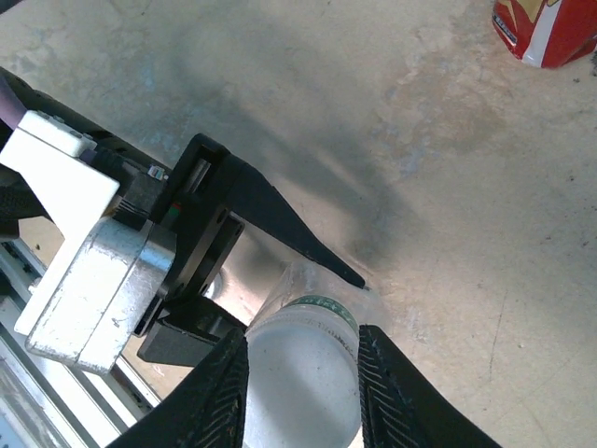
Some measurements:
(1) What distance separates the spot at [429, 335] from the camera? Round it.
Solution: It's about 24 centimetres away.
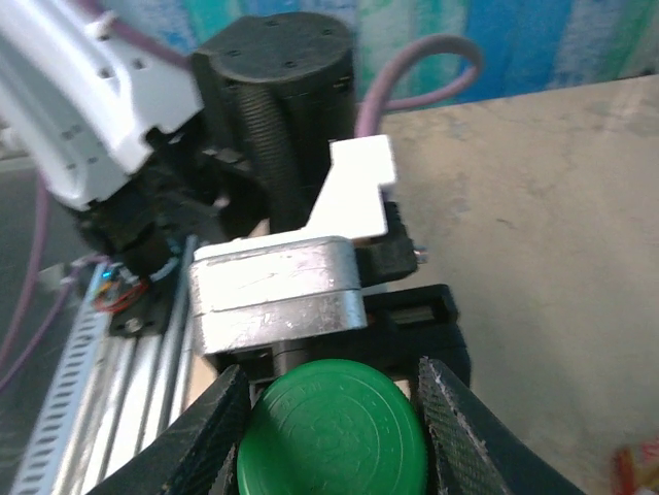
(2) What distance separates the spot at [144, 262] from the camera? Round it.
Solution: It's about 46 centimetres away.
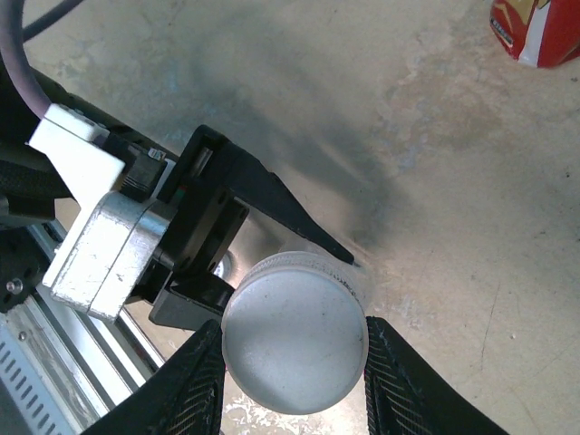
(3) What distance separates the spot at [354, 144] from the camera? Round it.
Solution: It's about 27 centimetres away.
